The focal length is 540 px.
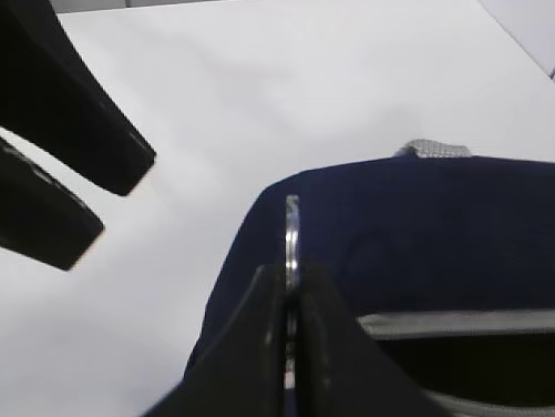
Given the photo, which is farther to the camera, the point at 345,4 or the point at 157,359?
the point at 345,4

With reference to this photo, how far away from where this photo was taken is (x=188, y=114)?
511 mm

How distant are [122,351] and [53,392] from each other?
0.045m

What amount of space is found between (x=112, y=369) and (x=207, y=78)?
0.303m

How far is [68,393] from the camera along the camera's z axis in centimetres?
35.0

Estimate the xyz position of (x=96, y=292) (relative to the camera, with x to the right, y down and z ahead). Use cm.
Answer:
(-12.7, 5.8, 39.2)

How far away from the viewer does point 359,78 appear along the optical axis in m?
0.569

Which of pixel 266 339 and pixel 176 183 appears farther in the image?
pixel 176 183

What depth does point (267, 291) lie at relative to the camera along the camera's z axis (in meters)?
0.101

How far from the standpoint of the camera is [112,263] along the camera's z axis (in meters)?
0.407

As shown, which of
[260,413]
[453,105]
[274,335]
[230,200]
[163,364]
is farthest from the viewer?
[453,105]

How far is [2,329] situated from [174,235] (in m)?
0.129

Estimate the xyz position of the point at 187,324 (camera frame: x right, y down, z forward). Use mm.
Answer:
(-61, 79, 381)

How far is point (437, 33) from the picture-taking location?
2.074ft

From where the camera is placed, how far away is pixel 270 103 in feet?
1.743

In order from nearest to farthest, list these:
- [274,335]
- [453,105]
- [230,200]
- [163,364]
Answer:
[274,335], [163,364], [230,200], [453,105]

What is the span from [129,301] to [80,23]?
348 mm

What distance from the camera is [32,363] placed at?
36.0 cm

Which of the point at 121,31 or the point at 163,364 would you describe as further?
the point at 121,31

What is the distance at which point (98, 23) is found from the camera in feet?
1.938

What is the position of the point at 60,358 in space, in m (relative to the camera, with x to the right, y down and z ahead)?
(-0.139, 0.096, 0.362)

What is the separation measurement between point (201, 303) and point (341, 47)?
349 mm

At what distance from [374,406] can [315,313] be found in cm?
2.6
